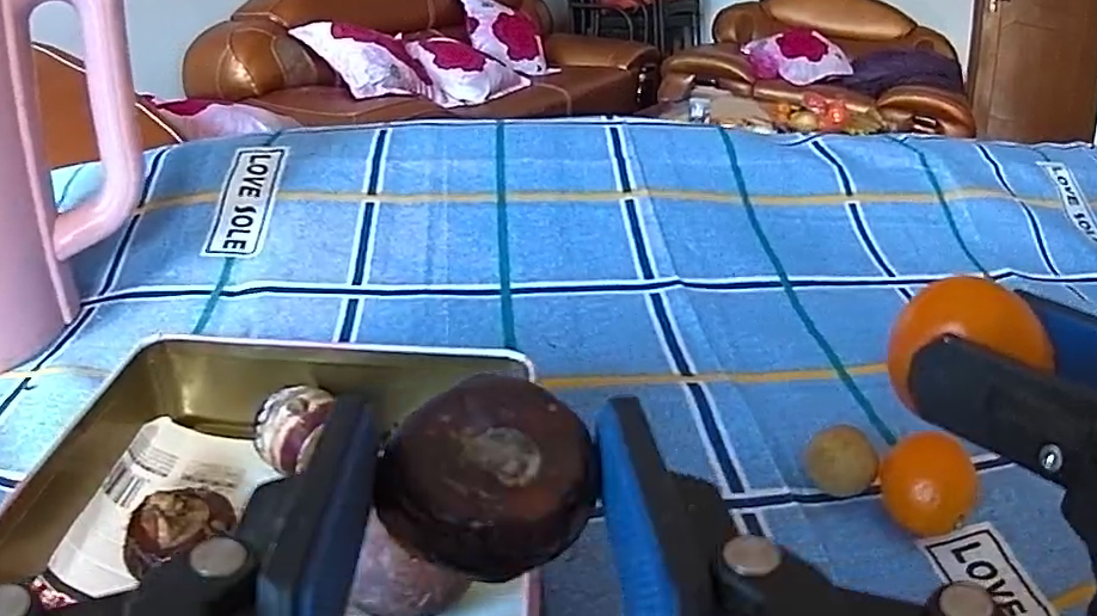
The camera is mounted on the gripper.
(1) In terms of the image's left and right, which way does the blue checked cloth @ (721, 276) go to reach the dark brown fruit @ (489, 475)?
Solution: Left.
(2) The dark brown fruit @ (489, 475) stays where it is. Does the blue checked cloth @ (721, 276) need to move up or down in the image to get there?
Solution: Down.
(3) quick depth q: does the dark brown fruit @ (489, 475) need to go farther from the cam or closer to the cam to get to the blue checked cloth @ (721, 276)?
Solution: Farther.
